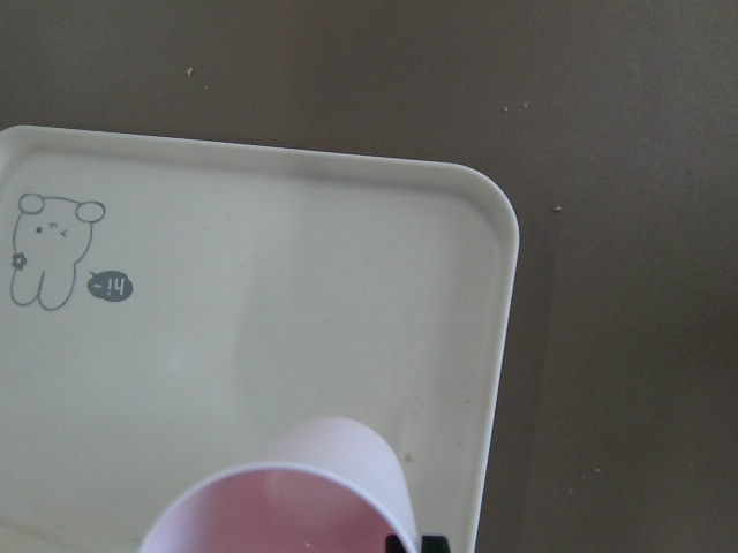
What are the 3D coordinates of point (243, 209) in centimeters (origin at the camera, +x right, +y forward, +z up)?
(-6.4, 27.0, 3.3)

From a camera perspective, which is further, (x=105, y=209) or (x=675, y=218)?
(x=105, y=209)

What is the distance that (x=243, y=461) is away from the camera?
24.9 cm

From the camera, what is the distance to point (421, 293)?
0.24 metres

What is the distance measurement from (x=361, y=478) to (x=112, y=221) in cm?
20.2

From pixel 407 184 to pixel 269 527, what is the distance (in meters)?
0.16

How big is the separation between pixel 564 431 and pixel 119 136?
0.882 ft

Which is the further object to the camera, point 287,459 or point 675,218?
point 675,218

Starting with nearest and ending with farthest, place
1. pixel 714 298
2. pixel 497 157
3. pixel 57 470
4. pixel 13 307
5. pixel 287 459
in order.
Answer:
pixel 287 459 → pixel 714 298 → pixel 497 157 → pixel 57 470 → pixel 13 307

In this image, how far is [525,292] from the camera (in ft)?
0.76

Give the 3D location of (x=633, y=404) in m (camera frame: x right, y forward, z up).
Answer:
(0.107, 0.216, -0.053)

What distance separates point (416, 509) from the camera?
227 mm

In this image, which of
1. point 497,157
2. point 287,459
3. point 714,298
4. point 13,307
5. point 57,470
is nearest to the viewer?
point 287,459

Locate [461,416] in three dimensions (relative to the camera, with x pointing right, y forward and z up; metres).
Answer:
(0.039, 0.228, -0.061)

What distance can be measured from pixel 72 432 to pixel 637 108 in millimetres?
314

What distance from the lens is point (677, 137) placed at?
228mm

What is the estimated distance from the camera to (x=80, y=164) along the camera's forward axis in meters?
0.30

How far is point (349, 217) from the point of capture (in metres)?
0.26

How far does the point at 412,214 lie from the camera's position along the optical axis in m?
0.25

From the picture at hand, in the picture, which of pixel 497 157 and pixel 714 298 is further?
pixel 497 157

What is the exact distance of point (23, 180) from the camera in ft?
1.01

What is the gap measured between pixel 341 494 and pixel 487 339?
9.0 centimetres

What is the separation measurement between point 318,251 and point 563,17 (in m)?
0.16
